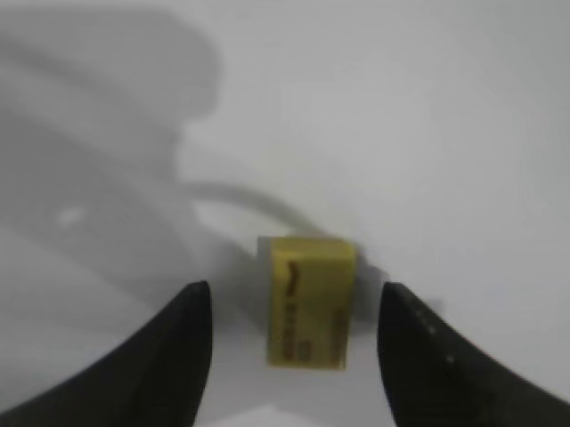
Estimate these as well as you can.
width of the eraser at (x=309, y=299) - 2.1 centimeters
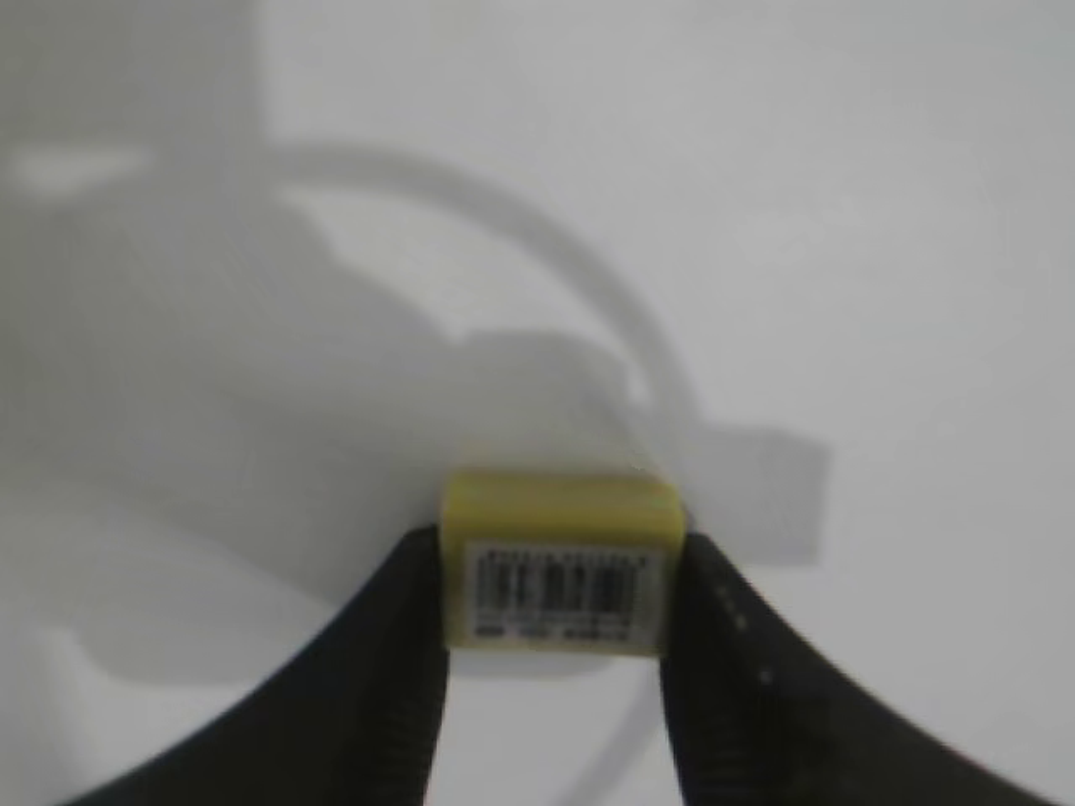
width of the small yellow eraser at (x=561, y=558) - 3.1 centimeters
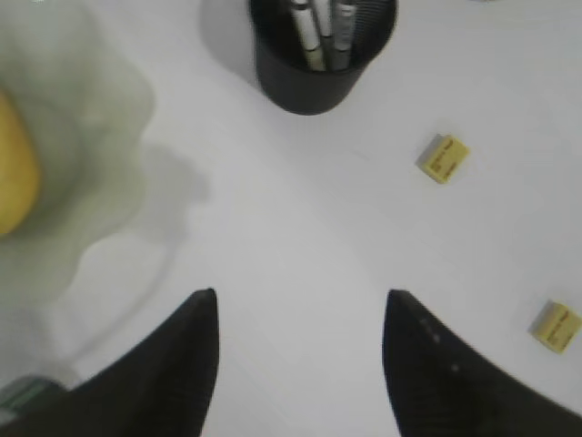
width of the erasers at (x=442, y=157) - 2.8 centimeters
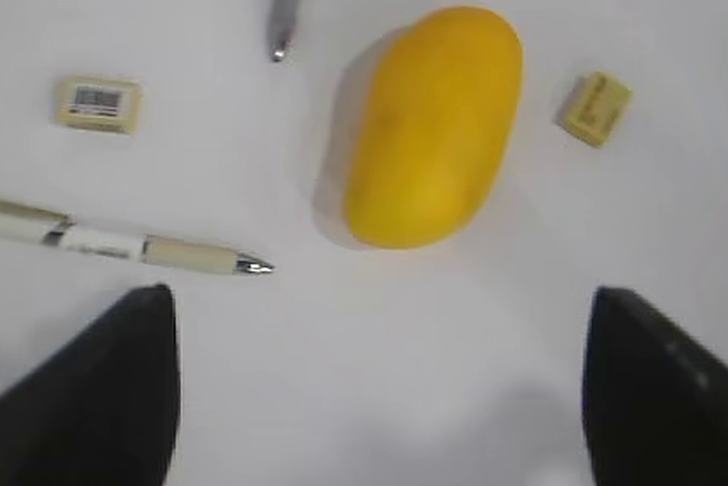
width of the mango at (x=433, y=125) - 6.3 centimeters
